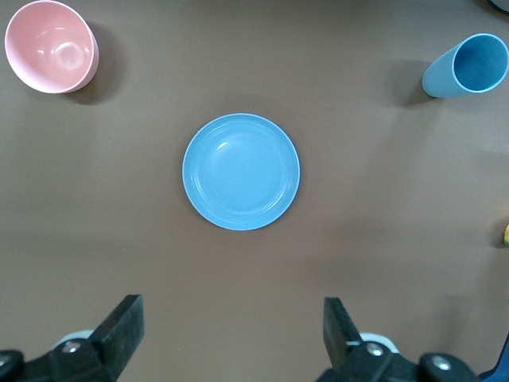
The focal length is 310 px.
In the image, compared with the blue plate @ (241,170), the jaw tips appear lower.
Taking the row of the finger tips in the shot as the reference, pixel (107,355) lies below it.
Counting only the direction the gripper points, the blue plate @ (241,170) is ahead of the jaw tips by 38.8 cm.
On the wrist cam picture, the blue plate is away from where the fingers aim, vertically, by 5.3 cm up.
